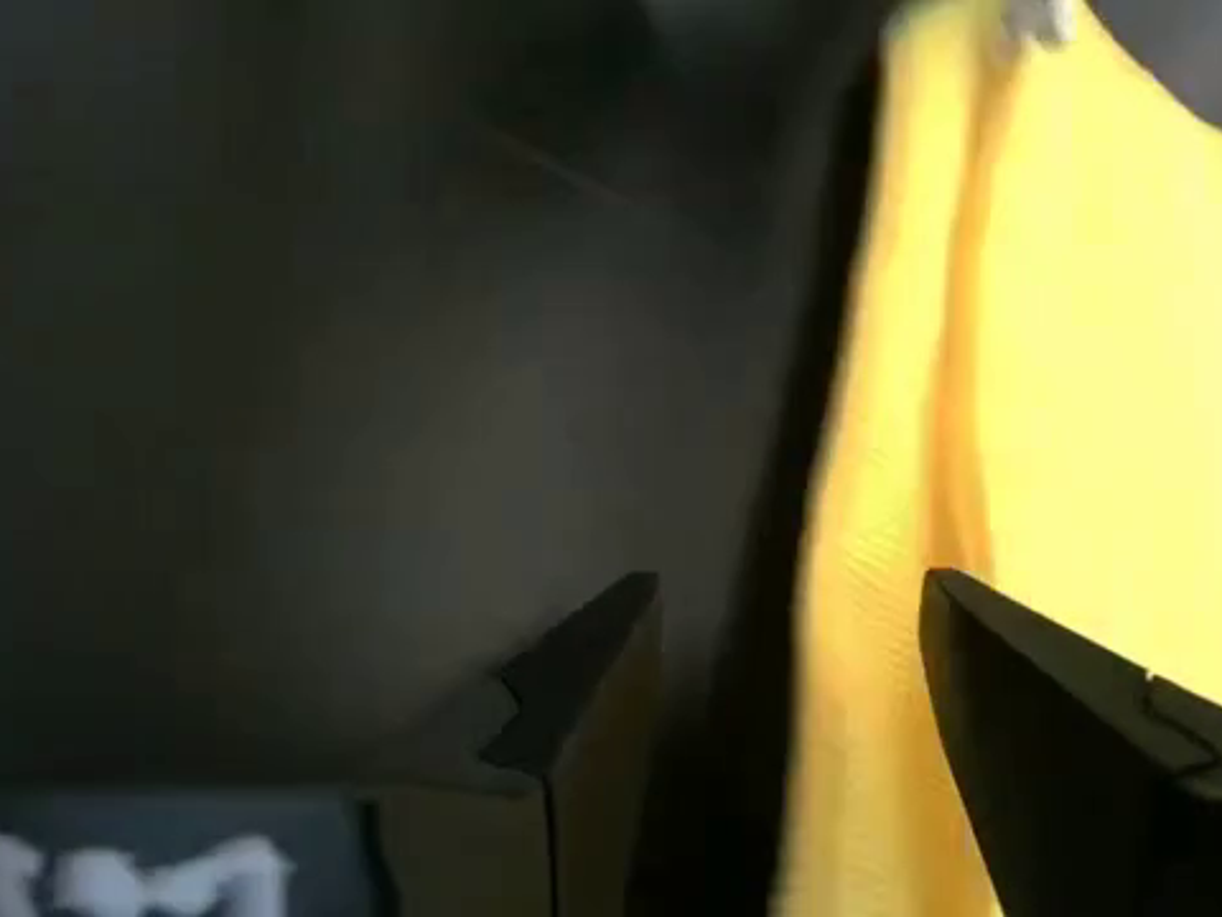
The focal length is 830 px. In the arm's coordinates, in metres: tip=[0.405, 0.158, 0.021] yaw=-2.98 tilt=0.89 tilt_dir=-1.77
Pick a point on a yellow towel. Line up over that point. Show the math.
Yellow towel: at (1139, 436)
Where the gripper would land: (707, 648)
Offset right in the image: about 0.104 m
Offset up in the image: about 0.058 m
Image right, in the arm's axes = (cos(yaw), sin(yaw)) = (cos(-2.98), sin(-2.98)) = (-0.987, -0.161)
Image up, in the arm's axes = (-sin(yaw), cos(yaw)) = (0.161, -0.987)
Move = offset right * image right + offset up * image up = 0.104 * (-0.987, -0.161) + 0.058 * (0.161, -0.987) = (-0.093, -0.074) m
Target = tip + move = (0.405, 0.158) + (-0.093, -0.074) = (0.312, 0.084) m
Length of the move = sqrt((-0.093)^2 + (-0.074)^2) = 0.119 m
Already lined up (within 0.02 m)? 0.119 >= 0.02, so no
